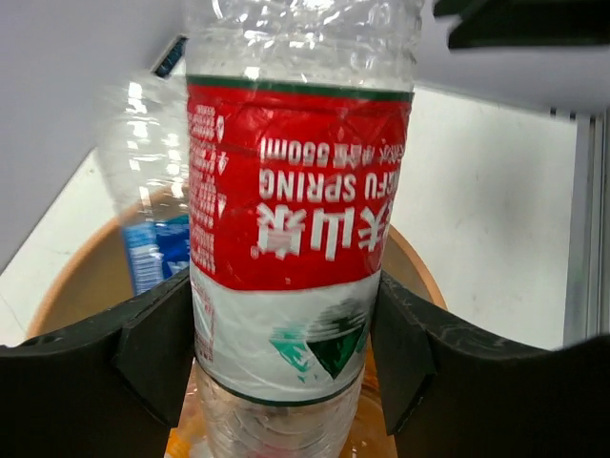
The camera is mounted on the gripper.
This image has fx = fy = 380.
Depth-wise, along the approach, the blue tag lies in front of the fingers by 3.3 cm.
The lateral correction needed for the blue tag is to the left.
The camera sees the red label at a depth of 8.4 cm.
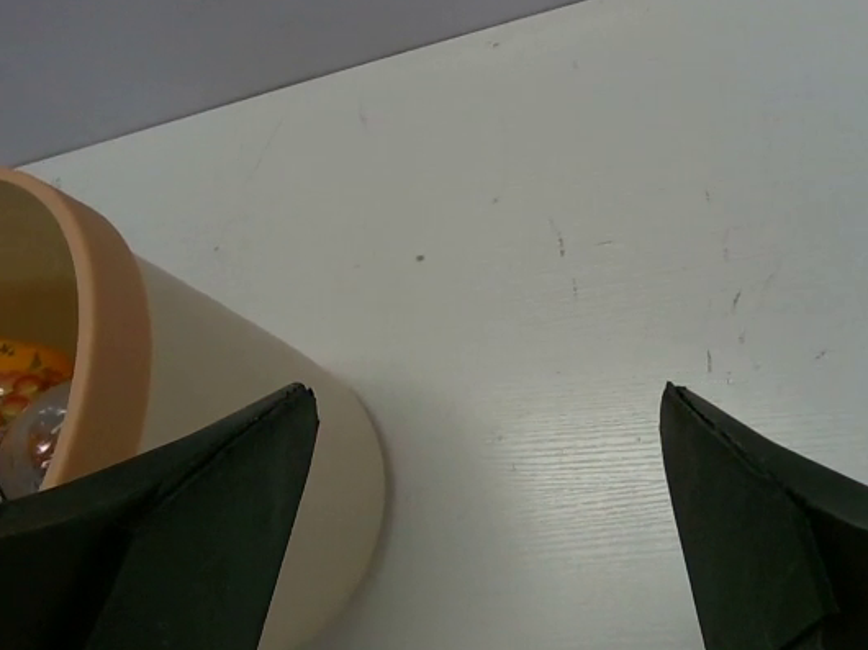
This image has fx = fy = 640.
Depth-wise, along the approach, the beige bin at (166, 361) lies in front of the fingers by 6.6 cm.
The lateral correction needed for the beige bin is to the left.
